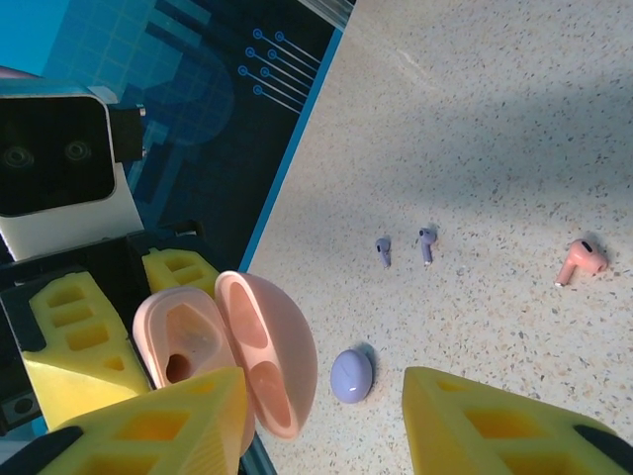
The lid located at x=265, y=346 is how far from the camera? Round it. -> 4 inches
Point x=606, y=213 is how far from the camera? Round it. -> 9 inches
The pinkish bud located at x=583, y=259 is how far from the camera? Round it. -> 9 inches
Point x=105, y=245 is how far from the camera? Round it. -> 6 inches
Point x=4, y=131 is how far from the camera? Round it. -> 5 inches
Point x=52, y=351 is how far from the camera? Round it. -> 4 inches
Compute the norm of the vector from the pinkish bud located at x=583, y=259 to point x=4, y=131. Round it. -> 11 inches
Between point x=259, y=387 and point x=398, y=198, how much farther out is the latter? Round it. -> 12 inches
